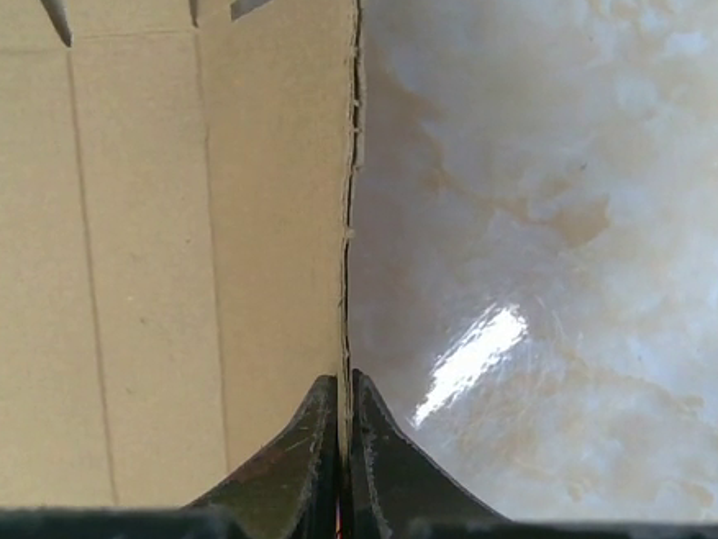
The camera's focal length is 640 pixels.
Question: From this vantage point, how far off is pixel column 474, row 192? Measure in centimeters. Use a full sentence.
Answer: The depth of pixel column 474, row 192 is 22.2 centimeters.

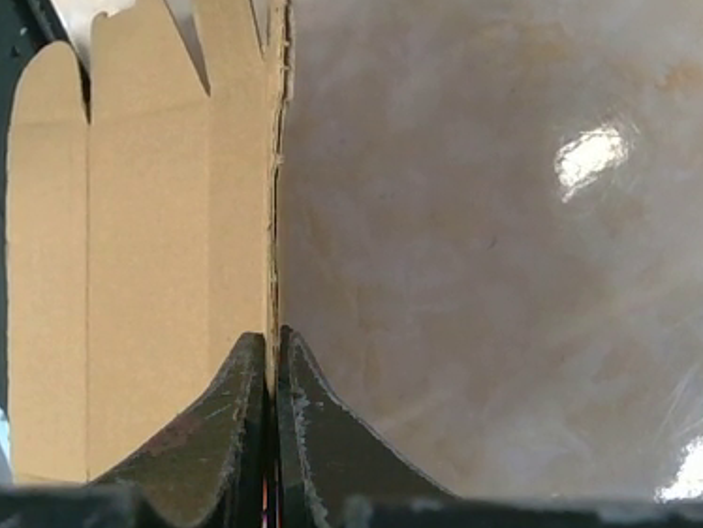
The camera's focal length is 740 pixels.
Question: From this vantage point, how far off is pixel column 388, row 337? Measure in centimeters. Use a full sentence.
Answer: The depth of pixel column 388, row 337 is 29.8 centimeters.

